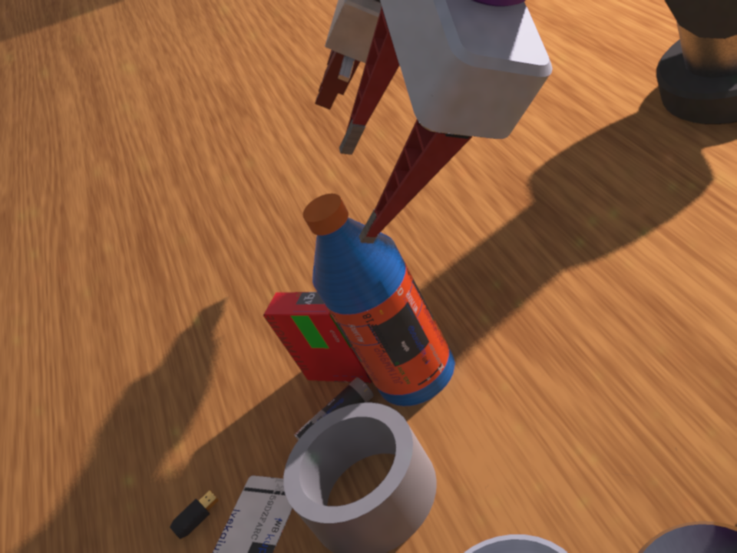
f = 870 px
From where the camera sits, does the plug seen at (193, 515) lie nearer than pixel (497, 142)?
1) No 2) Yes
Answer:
2
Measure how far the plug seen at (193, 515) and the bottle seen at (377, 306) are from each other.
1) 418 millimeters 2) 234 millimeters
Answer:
2
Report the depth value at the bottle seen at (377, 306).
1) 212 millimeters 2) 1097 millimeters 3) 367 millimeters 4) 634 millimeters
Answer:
4
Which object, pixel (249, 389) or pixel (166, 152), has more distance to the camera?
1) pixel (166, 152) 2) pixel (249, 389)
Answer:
1
